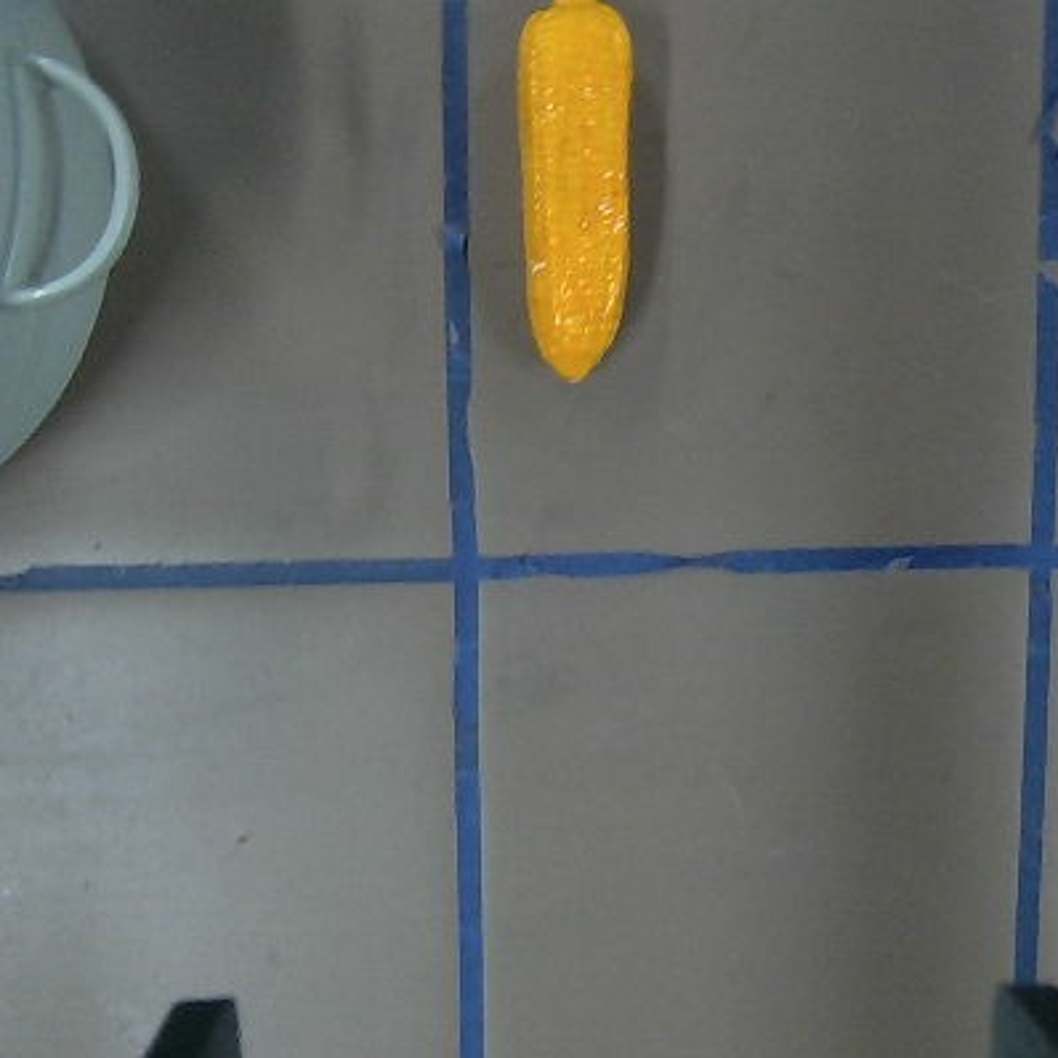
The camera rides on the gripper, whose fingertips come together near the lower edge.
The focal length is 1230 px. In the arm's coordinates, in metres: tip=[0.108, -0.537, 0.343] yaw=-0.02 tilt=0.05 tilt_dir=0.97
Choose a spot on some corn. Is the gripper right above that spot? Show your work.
Corn: at (578, 57)
Spot straight below the gripper: (526, 674)
Offset right in the image ≈ 0.020 m
Offset up in the image ≈ 0.229 m
Image right, in the arm's axes = (cos(yaw), sin(yaw)) = (cos(-0.02), sin(-0.02)) = (1.000, -0.020)
Image up, in the arm's axes = (-sin(yaw), cos(yaw)) = (0.020, 1.000)
Move = offset right × image right + offset up × image up = 0.020 × (1.000, -0.020) + 0.229 × (0.020, 1.000) = (0.025, 0.229) m
New position = tip + move = (0.108, -0.537) + (0.025, 0.229) = (0.133, -0.308) m
Distance to move = √(0.025² + 0.229²) = 0.230 m
Lined up (within 0.02 m)? 0.230 ≥ 0.02, so no
